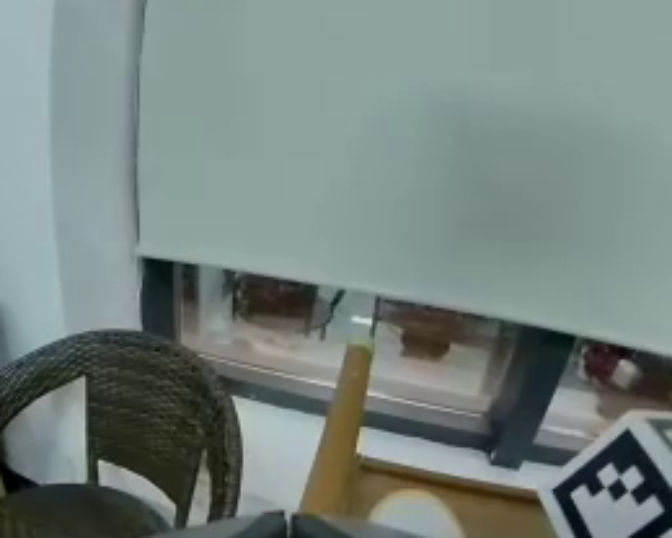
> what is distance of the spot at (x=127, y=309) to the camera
819 millimeters
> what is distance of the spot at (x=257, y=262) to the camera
767 millimeters
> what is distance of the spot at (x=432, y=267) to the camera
712 millimeters
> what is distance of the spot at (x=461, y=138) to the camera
653 millimeters
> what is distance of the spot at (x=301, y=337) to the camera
1206 millimeters
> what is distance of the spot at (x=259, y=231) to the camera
749 millimeters
